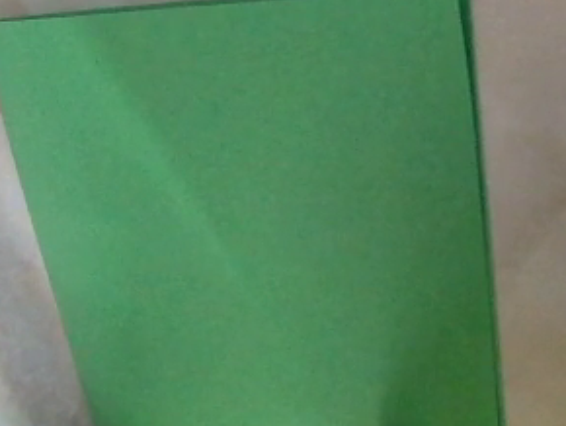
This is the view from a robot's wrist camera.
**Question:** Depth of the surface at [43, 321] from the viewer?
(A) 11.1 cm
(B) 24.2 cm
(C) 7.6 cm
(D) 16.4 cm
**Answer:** (D) 16.4 cm

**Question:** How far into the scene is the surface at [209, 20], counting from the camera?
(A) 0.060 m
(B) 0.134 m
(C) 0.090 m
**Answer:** (C) 0.090 m

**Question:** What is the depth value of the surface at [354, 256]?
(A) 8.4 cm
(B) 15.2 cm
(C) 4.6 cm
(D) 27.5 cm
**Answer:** (A) 8.4 cm

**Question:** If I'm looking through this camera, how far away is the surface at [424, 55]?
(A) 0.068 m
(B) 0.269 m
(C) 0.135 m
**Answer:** (A) 0.068 m

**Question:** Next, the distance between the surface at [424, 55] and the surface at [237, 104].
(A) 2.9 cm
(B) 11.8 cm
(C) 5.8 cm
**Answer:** (A) 2.9 cm

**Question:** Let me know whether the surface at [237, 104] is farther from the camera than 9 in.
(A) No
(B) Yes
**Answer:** (A) No

